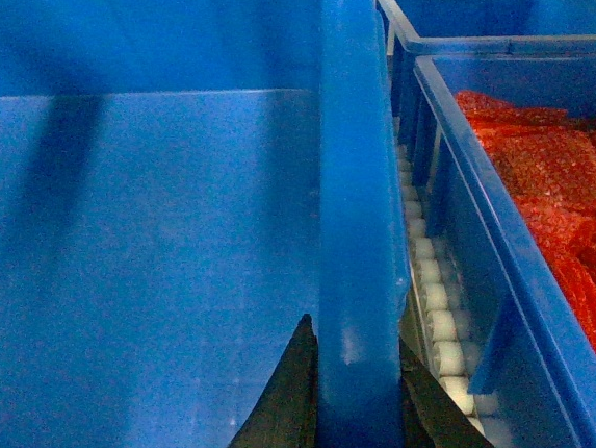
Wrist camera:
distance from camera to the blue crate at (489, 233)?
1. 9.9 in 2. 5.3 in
1
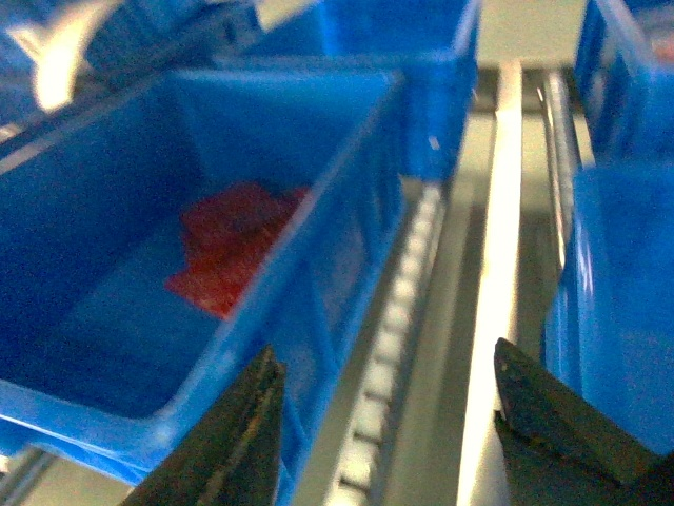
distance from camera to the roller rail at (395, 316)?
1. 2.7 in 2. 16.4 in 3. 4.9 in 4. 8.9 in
2
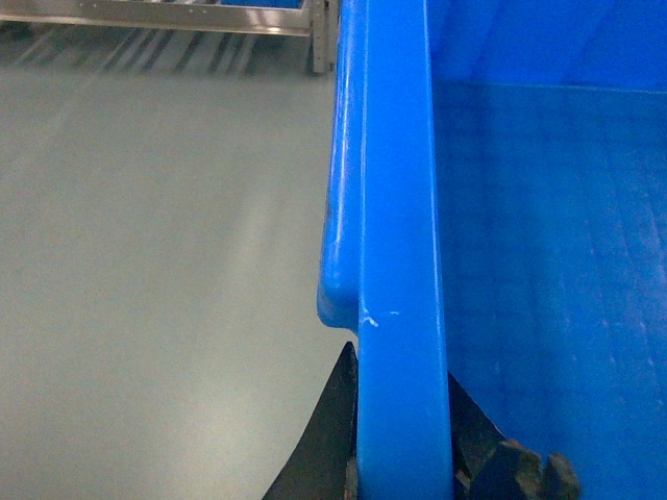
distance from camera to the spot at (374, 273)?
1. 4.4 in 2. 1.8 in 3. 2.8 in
3
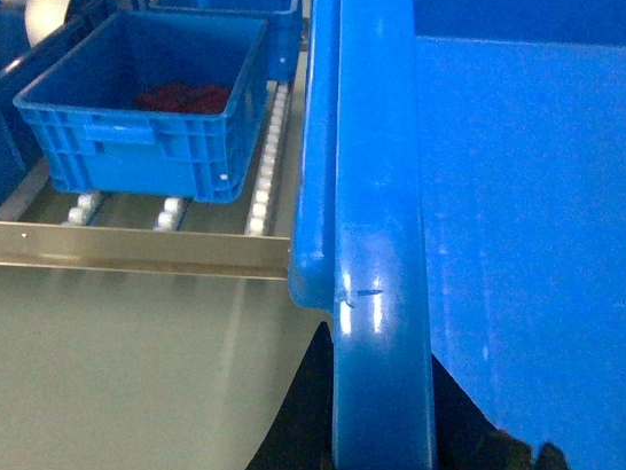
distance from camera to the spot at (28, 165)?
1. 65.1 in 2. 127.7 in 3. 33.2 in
3
